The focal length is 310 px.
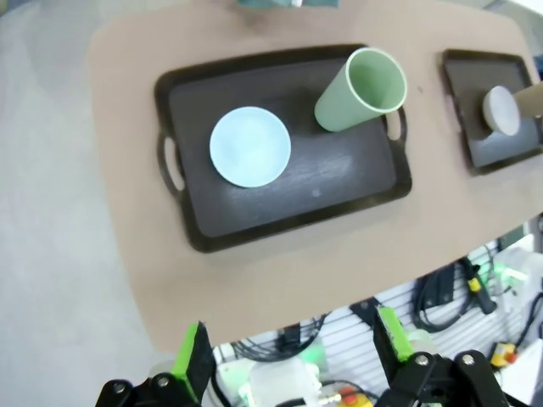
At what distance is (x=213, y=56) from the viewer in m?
0.457

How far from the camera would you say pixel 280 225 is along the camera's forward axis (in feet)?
1.630

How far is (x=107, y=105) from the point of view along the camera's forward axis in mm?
415

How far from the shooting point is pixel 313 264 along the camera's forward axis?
53.4cm

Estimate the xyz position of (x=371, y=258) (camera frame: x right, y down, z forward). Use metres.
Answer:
(0.203, 0.094, 0.571)

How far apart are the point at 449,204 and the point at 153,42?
0.673 metres

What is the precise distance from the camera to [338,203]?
1.731ft

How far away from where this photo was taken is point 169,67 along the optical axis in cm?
43.9

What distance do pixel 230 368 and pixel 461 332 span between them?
71.6cm

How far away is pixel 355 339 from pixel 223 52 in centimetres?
71.2

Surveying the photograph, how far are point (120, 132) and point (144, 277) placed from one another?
0.746 feet

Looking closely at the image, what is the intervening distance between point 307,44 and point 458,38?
0.436 meters

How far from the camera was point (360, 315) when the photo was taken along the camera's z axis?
0.714m

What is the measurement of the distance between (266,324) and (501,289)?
0.775 m

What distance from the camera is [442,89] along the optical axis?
58.5cm

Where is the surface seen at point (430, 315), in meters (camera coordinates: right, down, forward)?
(0.467, 0.302, 0.759)

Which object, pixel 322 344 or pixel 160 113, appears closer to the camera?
pixel 160 113

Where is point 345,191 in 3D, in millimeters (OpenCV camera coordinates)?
(138, -33, 529)

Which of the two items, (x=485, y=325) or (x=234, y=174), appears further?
(x=485, y=325)

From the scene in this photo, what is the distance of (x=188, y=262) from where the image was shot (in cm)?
46.7
